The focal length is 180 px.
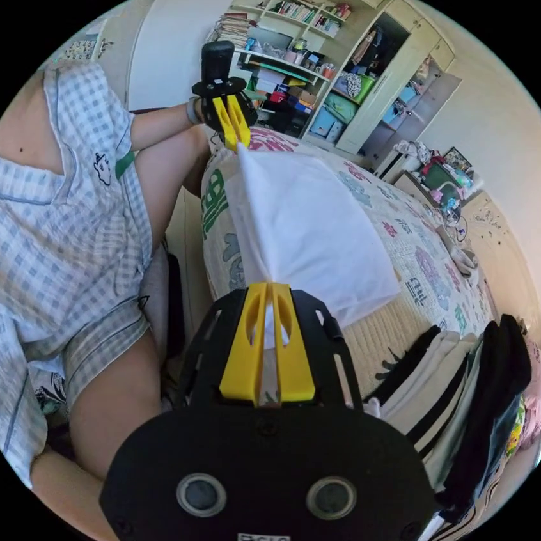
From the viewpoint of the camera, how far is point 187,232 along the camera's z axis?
0.820m

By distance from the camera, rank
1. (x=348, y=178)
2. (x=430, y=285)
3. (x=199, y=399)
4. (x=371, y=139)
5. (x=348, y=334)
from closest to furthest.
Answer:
(x=199, y=399)
(x=348, y=334)
(x=430, y=285)
(x=348, y=178)
(x=371, y=139)

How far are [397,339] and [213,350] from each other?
0.310m

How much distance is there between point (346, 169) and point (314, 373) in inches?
28.25

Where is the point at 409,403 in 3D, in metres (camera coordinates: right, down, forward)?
(0.165, 0.150, 0.135)

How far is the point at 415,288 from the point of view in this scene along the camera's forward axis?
34.6 centimetres

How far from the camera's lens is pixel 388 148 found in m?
2.116

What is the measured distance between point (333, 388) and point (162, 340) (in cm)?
55.6

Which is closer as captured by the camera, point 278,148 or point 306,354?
point 306,354

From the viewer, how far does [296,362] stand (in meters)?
0.065

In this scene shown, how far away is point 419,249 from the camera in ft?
1.530

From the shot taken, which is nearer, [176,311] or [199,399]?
[199,399]

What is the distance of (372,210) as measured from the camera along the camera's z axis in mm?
461

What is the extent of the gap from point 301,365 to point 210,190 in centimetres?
44.4

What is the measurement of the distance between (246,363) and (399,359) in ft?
0.970

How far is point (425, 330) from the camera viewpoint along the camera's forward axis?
0.284 m

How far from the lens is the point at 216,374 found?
60 millimetres

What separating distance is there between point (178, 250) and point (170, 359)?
473 millimetres

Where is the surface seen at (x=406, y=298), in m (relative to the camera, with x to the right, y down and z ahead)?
(0.284, 0.053, 0.311)

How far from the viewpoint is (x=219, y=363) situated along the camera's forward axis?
0.064 metres

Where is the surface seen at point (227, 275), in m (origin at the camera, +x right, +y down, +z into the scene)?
(-0.075, 0.009, 0.313)

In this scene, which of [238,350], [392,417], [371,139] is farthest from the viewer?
[371,139]

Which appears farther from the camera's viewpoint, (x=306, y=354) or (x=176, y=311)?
(x=176, y=311)
